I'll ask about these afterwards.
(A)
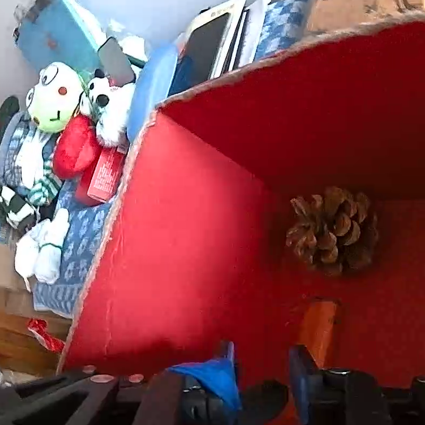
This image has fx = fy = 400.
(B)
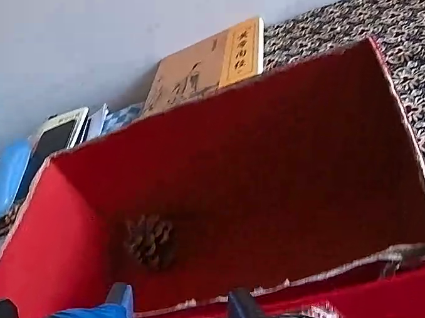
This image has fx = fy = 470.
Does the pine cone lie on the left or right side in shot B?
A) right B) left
B
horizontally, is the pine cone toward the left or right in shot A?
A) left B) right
B
